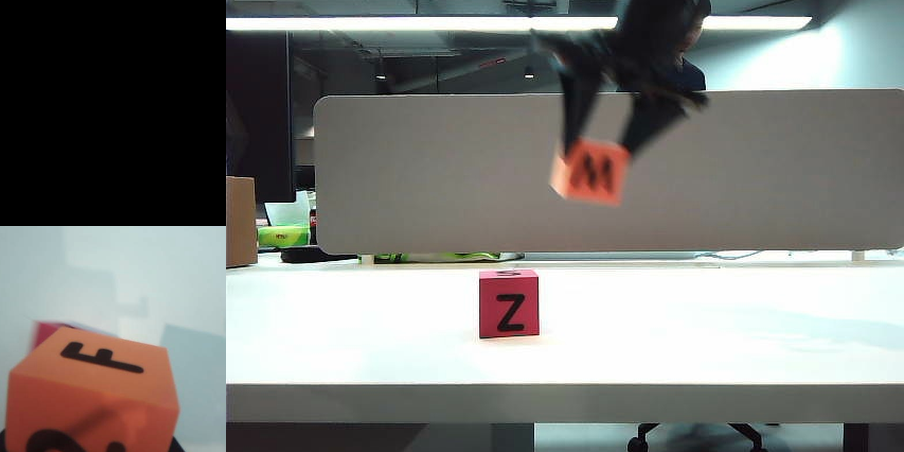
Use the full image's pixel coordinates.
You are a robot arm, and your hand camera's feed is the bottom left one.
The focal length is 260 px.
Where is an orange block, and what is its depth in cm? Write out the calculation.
Position in the image: (94, 399)
Edge pixels: (7, 388), (176, 422)
Size in pixels = √((176 − 7)² + (422 − 388)²) = 172 px
Real size ≈ 5.2 cm
Depth = focal length × real size / size in pixels = 260 × 5.2 / 172 = 7.9 cm
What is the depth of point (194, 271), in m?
0.24
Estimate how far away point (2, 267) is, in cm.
28.3
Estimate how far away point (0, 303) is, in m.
0.28
